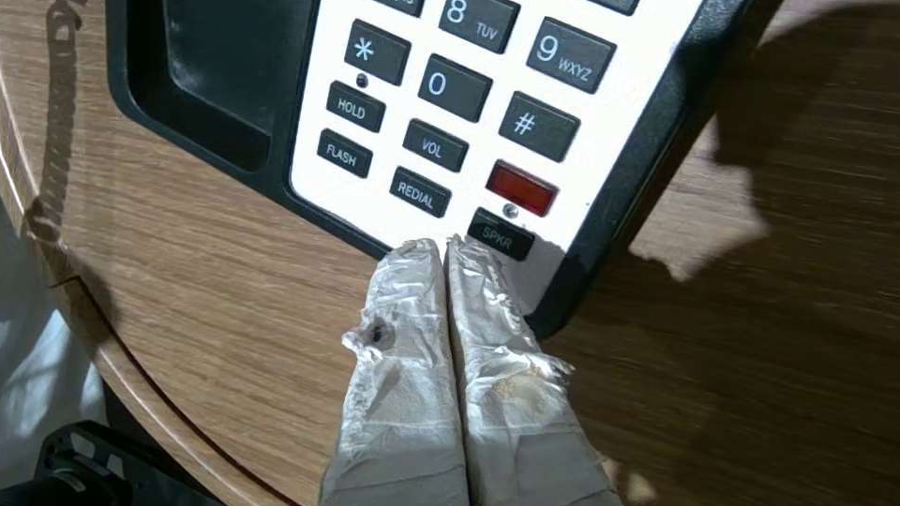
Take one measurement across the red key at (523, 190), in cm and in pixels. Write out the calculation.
Actual size ≈ 1.4 cm
Edge pixels: (491, 174), (550, 203)
Size in the image = √((550 - 491)² + (203 - 174)²) = 66 px
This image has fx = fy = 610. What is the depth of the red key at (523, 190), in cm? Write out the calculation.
Depth = focal length · actual size / size in the image = 610 · 1.4 / 66 = 12.9 cm
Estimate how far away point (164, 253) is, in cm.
22.7
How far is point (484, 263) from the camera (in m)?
0.113
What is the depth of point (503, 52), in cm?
11.9
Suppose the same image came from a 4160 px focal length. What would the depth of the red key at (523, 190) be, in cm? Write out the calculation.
Depth = focal length · actual size / size in the image = 4160 · 1.4 / 66 = 88.2 cm
